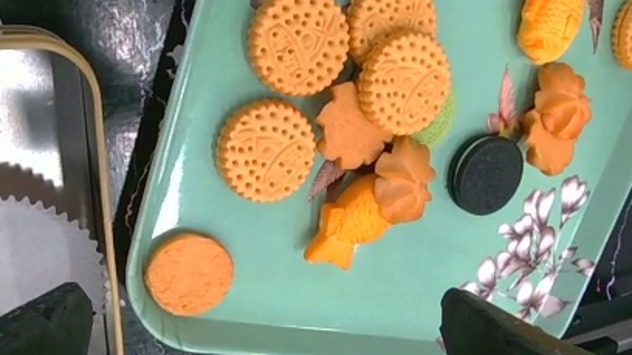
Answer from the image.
1. A tool is carried from the black cookie straight over to the cookies. Does it head right or left in the picture?
left
2. Tracing a straight line with your finger from the black cookie toward the cookies, do you move right or left?
left
3. Is the right half of the image free of the part of the tray at column 414, row 281?
no
